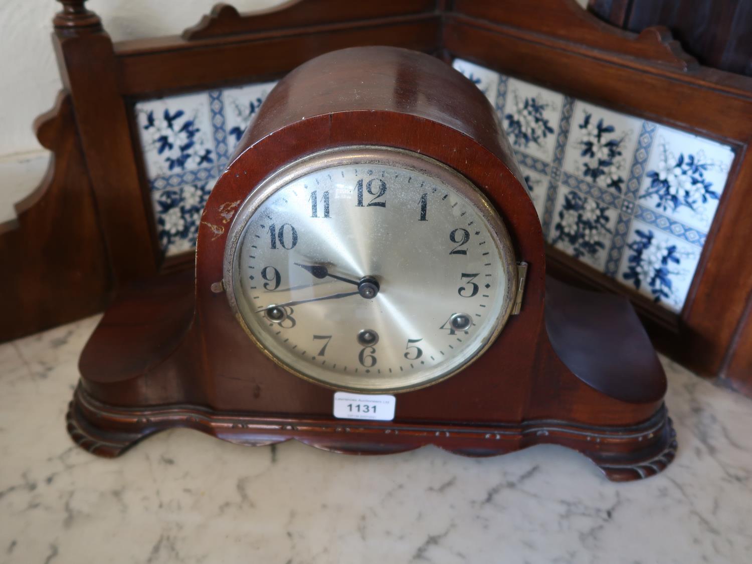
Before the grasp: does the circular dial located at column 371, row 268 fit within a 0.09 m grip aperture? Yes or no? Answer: no
